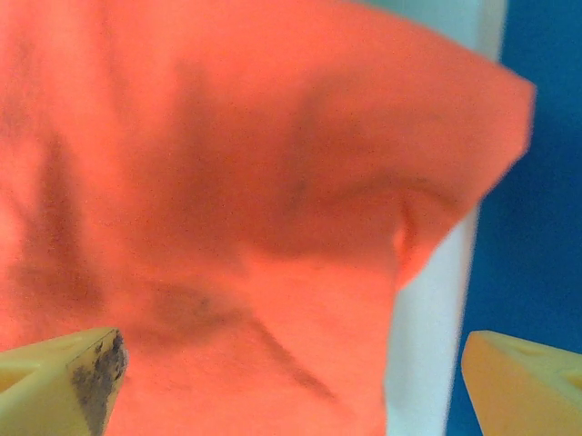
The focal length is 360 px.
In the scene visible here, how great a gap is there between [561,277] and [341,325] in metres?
0.091

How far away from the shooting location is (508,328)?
156mm

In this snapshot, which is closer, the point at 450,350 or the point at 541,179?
the point at 541,179

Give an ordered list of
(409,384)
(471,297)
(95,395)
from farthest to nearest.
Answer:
(409,384)
(471,297)
(95,395)

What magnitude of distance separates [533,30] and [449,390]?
17.2cm

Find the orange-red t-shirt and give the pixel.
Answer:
[228,182]

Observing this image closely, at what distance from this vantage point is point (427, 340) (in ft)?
0.633

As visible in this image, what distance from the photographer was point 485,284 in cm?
16.4

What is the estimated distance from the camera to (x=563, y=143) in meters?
0.140

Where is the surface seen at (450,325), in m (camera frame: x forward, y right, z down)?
(0.182, 0.083, 0.055)

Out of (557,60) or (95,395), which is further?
(557,60)

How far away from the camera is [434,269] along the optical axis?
192mm

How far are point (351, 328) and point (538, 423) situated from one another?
0.335 feet

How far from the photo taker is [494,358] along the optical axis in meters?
0.081

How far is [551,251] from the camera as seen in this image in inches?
5.60

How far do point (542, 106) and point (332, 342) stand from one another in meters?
0.137

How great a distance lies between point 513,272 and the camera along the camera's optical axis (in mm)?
155

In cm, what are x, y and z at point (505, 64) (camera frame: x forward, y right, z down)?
(16.1, 9.8, -7.0)
